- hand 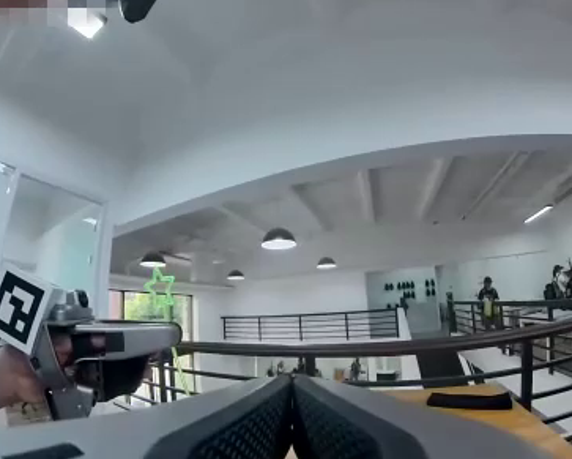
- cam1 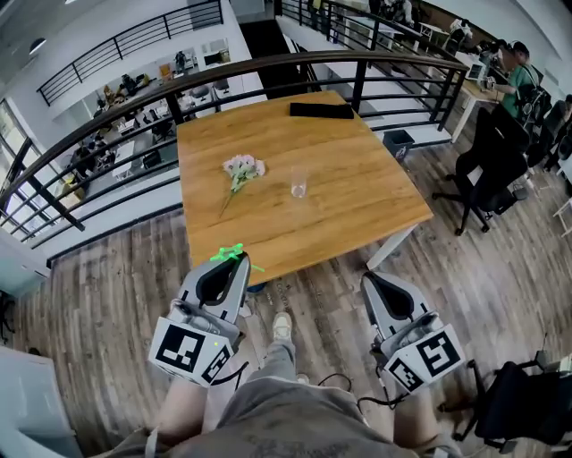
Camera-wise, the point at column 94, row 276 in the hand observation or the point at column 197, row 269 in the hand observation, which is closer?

The point at column 94, row 276 in the hand observation.

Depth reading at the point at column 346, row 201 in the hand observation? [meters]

Around 5.33 metres.

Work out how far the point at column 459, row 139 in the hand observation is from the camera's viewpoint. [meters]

Around 1.22 metres.

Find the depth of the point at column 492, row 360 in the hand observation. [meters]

Around 2.98 metres.

